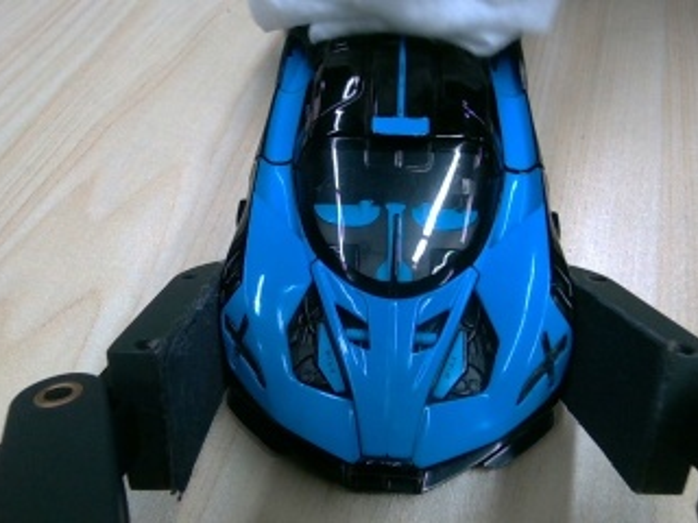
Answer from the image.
camera to the point at 616,275 distance pls
A. 0.03 meters B. 0.06 meters C. 0.12 meters D. 0.01 meters
C
distance camera the point at 210,286
A. 0.17 meters B. 0.08 meters
B
Distance of the point at 140,197 from the lens?
A. 0.13 meters B. 0.42 meters C. 0.74 meters D. 0.23 meters
A
distance from camera to the point at 618,269?
A. 0.24 meters B. 0.98 meters C. 0.12 meters D. 0.48 meters
C
Calculate the distance from the point at 140,197 to the point at 616,275.
A. 0.04 meters B. 0.07 meters C. 0.13 meters D. 0.23 meters
C
Guess how far the point at 160,44 is from the lens.
A. 0.05 meters B. 0.03 meters C. 0.16 meters D. 0.09 meters
C
Judging from the image, how far is the point at 618,269 from the point at 537,332?
A. 0.05 meters B. 0.11 meters C. 0.08 meters
A
How much is the distance from the point at 160,44 to the point at 210,286?
A. 0.12 meters B. 0.06 meters
A
